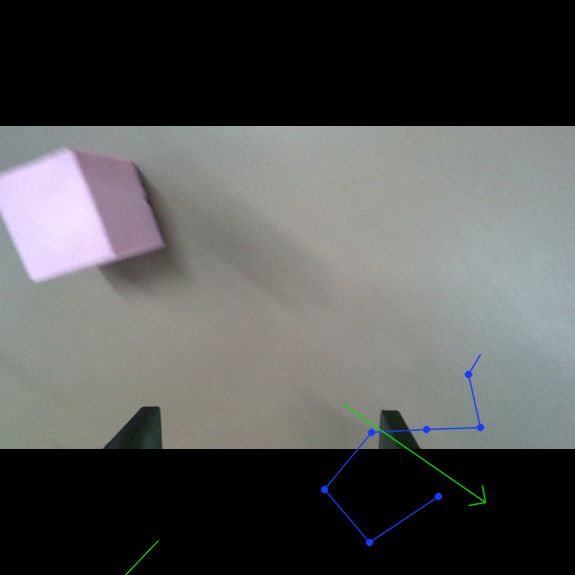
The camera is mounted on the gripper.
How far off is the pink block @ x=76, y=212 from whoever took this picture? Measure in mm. 207
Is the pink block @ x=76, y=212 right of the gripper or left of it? left
